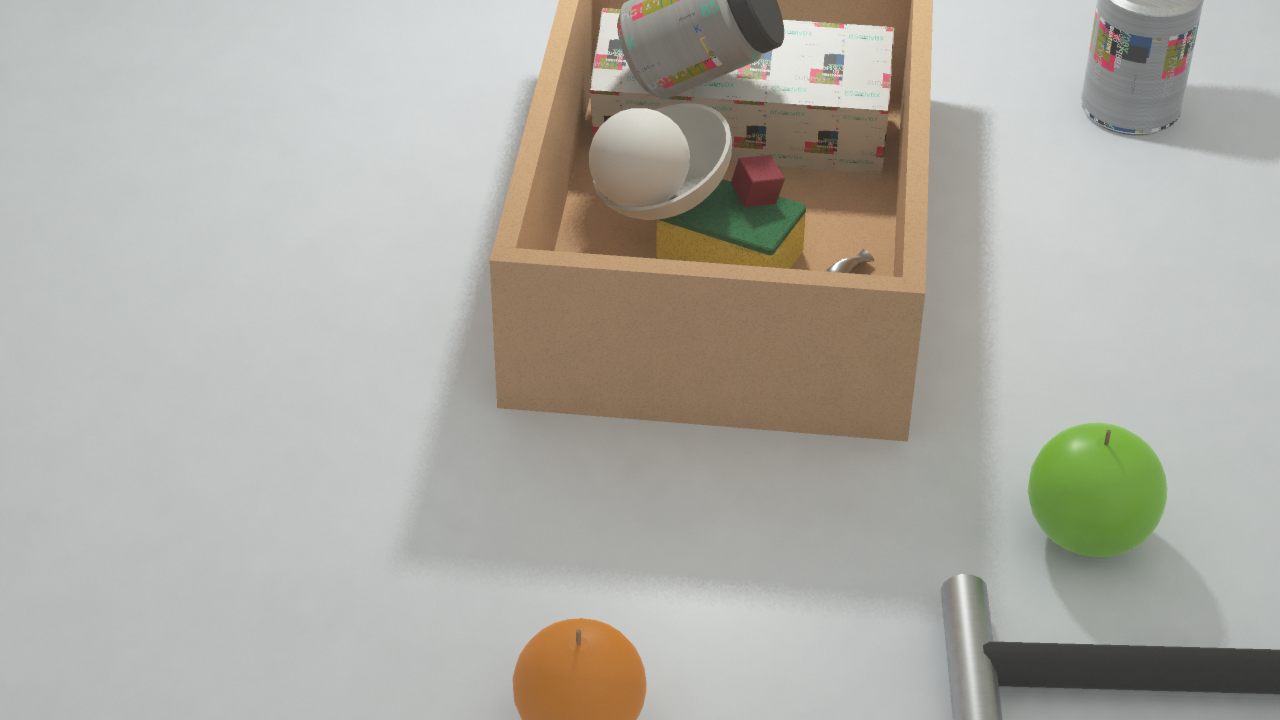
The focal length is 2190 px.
the ball @ (639, 158) depth (from camera):
1.4 m.
distance camera to the cube @ (757, 180):
1.5 m.
the point at (859, 425) distance from viewpoint:
1.4 m.
